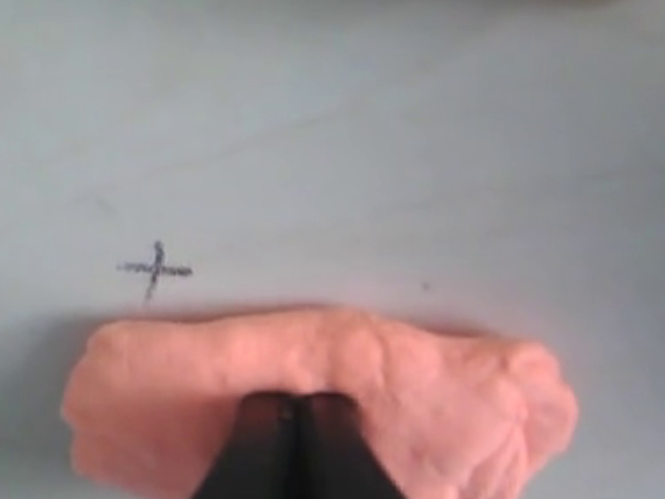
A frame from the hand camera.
The spot at <139, 219> is less than 0.2 m from camera, true? Write 1 for yes and 0 for no.
1
Tell me the distance between the camera and the spot at <128, 437>. Measure in metres. No need to be exact. Answer in a sentence.
Looking through the camera, the spot at <128, 437> is about 0.12 m away.
depth from camera for the spot at <607, 269>
Measure in metres. No need to be exact. Answer in a sentence.
The spot at <607, 269> appears at a camera distance of 0.12 m.
Tell me how far into the scene the spot at <103, 16> sits, measured from the camera. Measure in metres. No need to be exact. Answer in a sentence.
The camera sees the spot at <103, 16> at a depth of 0.10 m.
How far from the spot at <607, 269> is the spot at <318, 105>? Measure in metres. No need to be exact. Answer in a sentence.
The estimated distance from the spot at <607, 269> to the spot at <318, 105> is 0.04 m.
